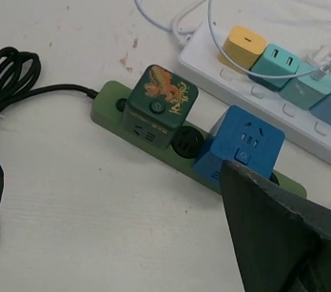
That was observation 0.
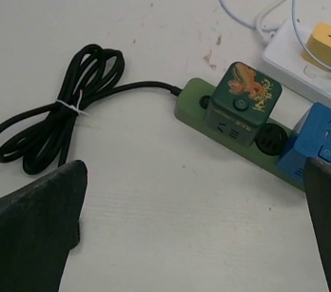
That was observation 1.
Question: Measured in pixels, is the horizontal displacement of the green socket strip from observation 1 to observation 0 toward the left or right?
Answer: left

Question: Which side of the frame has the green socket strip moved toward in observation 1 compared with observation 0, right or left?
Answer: right

